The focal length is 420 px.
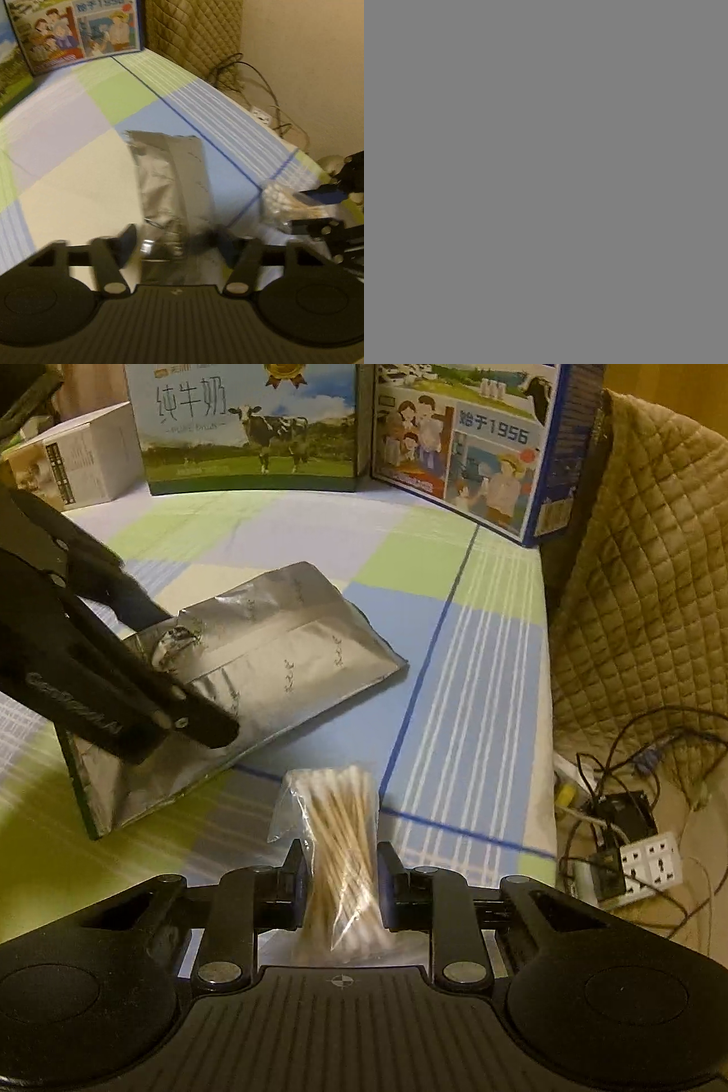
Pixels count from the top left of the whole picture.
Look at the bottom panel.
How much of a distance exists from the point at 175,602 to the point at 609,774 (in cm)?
61.9

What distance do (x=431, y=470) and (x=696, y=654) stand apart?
42.7 cm

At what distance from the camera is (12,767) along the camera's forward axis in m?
0.193

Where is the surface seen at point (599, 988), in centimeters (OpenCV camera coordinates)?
(3.6, 3.8, 4.7)

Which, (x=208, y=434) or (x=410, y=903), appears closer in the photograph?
(x=410, y=903)

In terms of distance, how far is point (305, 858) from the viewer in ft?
0.420

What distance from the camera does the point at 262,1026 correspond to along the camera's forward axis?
43 millimetres

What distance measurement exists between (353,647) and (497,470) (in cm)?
26.1

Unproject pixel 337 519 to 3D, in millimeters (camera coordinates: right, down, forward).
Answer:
(-24, -205, 372)

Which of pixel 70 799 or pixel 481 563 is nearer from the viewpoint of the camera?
pixel 70 799

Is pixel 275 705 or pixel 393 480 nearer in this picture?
pixel 275 705

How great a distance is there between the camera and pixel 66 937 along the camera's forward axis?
5.2 cm

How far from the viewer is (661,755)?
0.568m

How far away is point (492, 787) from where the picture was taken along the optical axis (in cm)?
20.2

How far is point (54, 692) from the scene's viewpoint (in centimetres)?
9.2

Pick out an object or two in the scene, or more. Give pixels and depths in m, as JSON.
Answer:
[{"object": "silver foil pouch", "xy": [287, 666], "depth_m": 0.202}, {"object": "power strip", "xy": [645, 868], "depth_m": 0.420}, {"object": "checked tablecloth", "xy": [461, 700], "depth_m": 0.235}, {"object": "quilted cover", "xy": [668, 561], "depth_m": 0.368}, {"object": "small white box", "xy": [80, 465], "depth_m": 0.384}]

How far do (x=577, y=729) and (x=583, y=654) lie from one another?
0.136 m

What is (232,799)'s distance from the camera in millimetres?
192
